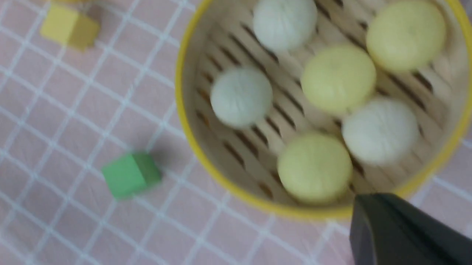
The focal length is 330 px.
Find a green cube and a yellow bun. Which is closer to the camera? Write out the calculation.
Green cube: pixel (131, 173), depth ≈ 30.6 cm
Yellow bun: pixel (313, 162), depth ≈ 24.7 cm
Comparison: 24.7 < 30.6
Closer to the camera: yellow bun
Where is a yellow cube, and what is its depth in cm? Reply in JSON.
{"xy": [69, 28], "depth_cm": 33.0}
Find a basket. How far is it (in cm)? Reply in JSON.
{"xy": [236, 154], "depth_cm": 29.5}
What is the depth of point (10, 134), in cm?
38.1
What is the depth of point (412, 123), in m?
0.24
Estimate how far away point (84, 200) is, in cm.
35.4
